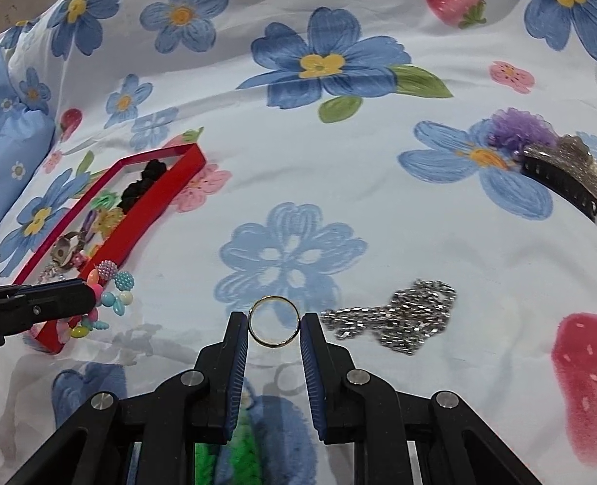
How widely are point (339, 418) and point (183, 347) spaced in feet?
0.47

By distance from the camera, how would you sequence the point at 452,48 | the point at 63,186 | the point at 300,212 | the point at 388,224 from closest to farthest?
1. the point at 388,224
2. the point at 300,212
3. the point at 452,48
4. the point at 63,186

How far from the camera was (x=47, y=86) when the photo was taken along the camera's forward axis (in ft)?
1.72

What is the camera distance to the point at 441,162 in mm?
228

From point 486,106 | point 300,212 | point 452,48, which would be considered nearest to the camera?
point 300,212

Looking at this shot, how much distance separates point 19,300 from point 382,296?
21.2cm

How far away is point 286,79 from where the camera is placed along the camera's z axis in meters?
0.43

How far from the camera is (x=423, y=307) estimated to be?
16.5 centimetres

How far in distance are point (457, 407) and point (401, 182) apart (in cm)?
19.4

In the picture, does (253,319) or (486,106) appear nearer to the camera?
(253,319)

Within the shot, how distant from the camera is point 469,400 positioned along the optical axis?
0.12 m

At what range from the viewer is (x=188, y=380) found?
0.244ft

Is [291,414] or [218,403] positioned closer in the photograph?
[218,403]

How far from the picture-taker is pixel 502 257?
168 mm

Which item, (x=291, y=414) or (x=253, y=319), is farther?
(x=253, y=319)

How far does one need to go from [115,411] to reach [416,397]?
8.3 centimetres

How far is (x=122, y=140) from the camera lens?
1.578ft

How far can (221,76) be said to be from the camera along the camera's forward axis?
1.585ft

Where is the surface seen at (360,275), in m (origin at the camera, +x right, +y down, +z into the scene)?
(0.041, 0.021, 0.194)

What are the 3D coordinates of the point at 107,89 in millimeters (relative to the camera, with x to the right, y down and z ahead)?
(-440, -365, 533)

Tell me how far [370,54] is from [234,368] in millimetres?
490

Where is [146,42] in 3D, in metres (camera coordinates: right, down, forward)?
(-0.299, -0.413, 0.454)

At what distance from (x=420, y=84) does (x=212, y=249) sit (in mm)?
345
